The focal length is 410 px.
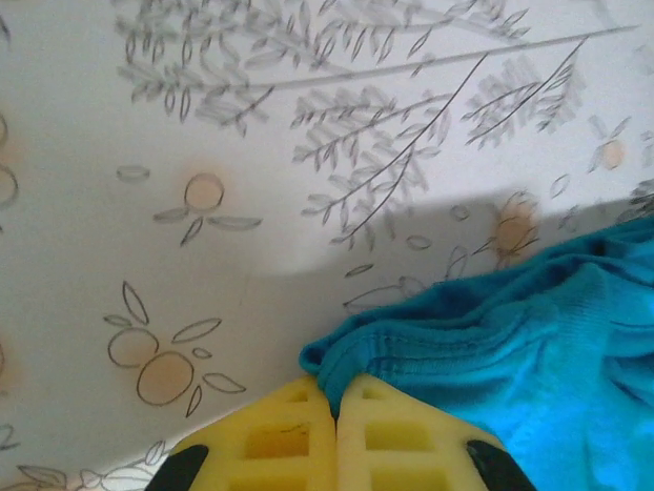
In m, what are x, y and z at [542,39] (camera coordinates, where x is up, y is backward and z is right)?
(0.061, -0.120, 0.064)

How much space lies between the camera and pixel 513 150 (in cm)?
12.0

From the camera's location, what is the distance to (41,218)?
0.262ft

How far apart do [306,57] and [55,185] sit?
0.06 m

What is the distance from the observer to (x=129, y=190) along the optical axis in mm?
85

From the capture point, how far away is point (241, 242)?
94 mm

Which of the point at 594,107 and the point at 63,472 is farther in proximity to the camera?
the point at 594,107

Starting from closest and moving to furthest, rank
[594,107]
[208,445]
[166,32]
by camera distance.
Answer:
[208,445], [166,32], [594,107]

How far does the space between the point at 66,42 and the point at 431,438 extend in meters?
0.10

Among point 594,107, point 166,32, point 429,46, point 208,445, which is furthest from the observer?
point 594,107

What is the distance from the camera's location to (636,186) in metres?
0.14

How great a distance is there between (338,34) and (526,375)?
0.330ft

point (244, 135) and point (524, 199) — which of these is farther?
point (524, 199)

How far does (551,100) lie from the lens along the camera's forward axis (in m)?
0.12

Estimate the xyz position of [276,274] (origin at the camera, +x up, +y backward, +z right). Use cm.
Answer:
(-0.7, -9.8, -1.2)

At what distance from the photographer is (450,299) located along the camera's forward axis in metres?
0.11

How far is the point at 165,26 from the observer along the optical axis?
0.08 meters

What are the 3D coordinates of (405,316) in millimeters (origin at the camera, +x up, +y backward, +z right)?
(-19, -109, 21)

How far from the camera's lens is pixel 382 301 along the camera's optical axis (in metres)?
0.11

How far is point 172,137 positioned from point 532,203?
0.340 feet

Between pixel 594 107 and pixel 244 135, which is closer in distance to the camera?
pixel 244 135

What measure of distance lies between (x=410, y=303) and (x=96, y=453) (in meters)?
0.08

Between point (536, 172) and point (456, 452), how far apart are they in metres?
0.10
